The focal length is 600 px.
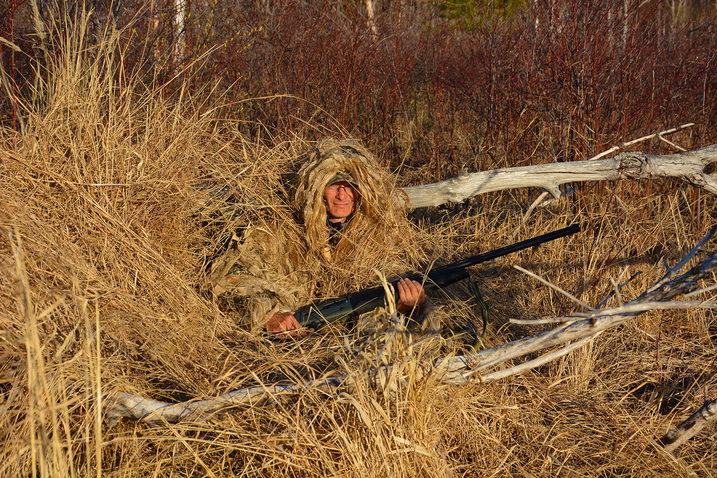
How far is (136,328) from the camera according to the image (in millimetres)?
2777

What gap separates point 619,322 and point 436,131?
12.4 feet

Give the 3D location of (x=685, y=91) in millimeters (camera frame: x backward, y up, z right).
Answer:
(-5621, 1391, 3085)

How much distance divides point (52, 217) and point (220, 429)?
1.37 metres

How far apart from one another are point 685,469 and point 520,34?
422 centimetres

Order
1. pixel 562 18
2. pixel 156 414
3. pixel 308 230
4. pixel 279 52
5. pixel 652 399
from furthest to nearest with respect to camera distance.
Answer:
pixel 279 52 → pixel 562 18 → pixel 308 230 → pixel 652 399 → pixel 156 414

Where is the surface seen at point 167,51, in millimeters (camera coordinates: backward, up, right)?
(-5449, 1721, -1754)

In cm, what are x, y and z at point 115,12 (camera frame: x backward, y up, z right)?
(-579, 220, -237)

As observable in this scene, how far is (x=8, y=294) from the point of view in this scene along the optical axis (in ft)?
7.89

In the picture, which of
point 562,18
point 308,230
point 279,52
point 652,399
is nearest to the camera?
point 652,399

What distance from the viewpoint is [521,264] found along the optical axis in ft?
14.3

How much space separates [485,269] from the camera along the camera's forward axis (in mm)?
4422

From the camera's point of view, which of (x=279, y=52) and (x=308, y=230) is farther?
(x=279, y=52)

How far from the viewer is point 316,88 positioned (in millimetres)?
5789

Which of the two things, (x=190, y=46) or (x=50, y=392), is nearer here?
(x=50, y=392)

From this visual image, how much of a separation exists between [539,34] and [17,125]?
4.23 metres

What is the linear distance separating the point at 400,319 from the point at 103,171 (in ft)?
5.72

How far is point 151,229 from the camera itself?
10.7ft

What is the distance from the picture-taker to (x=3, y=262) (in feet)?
7.95

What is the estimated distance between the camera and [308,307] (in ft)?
11.7

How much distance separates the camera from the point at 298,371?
2.58 m

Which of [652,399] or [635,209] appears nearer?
[652,399]

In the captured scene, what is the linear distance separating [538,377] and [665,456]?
0.70 meters
